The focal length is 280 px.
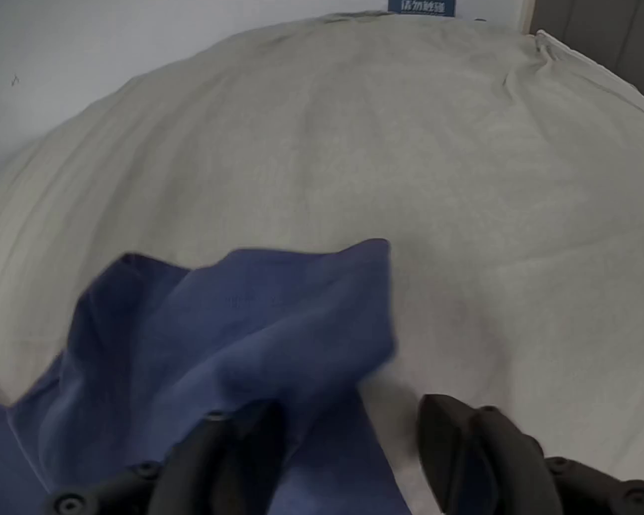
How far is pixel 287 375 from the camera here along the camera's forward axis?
0.372 feet

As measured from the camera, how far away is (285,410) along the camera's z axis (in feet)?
0.360

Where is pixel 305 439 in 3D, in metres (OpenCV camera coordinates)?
(-0.009, 0.076, 0.104)

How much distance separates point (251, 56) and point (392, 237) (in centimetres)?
40.9

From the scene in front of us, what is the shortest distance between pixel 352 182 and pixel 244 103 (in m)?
0.172

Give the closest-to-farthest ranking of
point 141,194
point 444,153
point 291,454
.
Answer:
point 291,454, point 444,153, point 141,194

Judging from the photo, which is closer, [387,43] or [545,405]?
[545,405]

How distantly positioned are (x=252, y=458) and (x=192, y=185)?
0.588 ft

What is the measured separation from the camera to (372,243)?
0.141 m

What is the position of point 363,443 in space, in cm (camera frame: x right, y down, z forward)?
(1.5, 7.4, 9.6)

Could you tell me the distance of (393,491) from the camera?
8.2 centimetres

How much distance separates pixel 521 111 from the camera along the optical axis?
7.86 inches

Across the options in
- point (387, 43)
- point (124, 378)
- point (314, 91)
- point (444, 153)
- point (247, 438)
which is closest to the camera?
point (247, 438)

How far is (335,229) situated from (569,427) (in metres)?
0.154

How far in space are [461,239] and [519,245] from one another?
3.5 cm

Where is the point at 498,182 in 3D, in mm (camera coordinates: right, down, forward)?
(111, -50, 154)

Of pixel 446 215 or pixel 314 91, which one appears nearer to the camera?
pixel 446 215

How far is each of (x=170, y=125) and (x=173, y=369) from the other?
257 millimetres

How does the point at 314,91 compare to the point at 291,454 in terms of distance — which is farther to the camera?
the point at 314,91

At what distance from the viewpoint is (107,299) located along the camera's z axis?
135 mm

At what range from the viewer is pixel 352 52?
316 mm

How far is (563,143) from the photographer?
0.558 ft

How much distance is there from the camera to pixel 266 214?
0.537 feet
